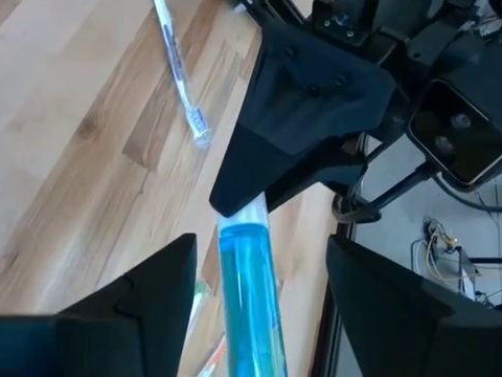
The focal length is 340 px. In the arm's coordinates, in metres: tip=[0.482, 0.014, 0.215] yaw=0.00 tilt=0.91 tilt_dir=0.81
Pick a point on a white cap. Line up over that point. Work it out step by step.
White cap: pixel (252, 215)
Where the gripper would land: (56, 263)
Gap right in the picture ≈ 0.018 m
Gap up in the picture ≈ 0.015 m
Picture right, in the arm's axes = (cos(yaw), sin(yaw)) = (cos(0.00), sin(0.00)) = (1.000, 0.000)
Picture up, in the arm's axes = (-sin(yaw), cos(yaw)) = (0.000, 1.000)
Move = gap right × picture right + gap up × picture up = 0.018 × (1.000, 0.000) + 0.015 × (0.000, 1.000) = (0.018, 0.015) m
New position = tip + move = (0.482, 0.014) + (0.018, 0.015) = (0.500, 0.029) m
Distance to move = √(0.018² + 0.015²) = 0.023 m
Already lined up (within 0.02 m)? 0.023 ≥ 0.02, so no
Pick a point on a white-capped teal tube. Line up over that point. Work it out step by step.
White-capped teal tube: pixel (256, 359)
Where the gripper would land: (56, 263)
Gap right in the picture ≈ 0.008 m
Gap up in the picture ≈ -0.037 m
Picture right, in the arm's axes = (cos(yaw), sin(yaw)) = (cos(0.00), sin(0.00)) = (1.000, 0.000)
Picture up, in the arm's axes = (-sin(yaw), cos(yaw)) = (0.000, 1.000)
Move = gap right × picture right + gap up × picture up = 0.008 × (1.000, 0.000) + (-0.037) × (0.000, 1.000) = (0.008, -0.037) m
New position = tip + move = (0.482, 0.014) + (0.008, -0.037) = (0.490, -0.023) m
Distance to move = √(0.008² + (-0.037)²) = 0.038 m
Already lined up (within 0.02 m)? 0.038 ≥ 0.02, so no
